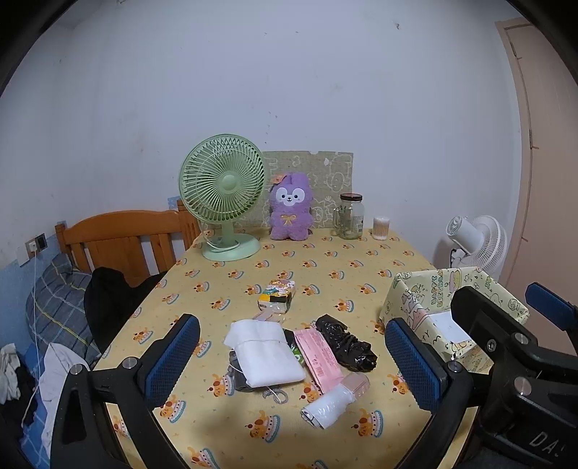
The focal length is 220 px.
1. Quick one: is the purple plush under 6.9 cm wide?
no
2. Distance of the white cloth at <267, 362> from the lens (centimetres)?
22.1 cm
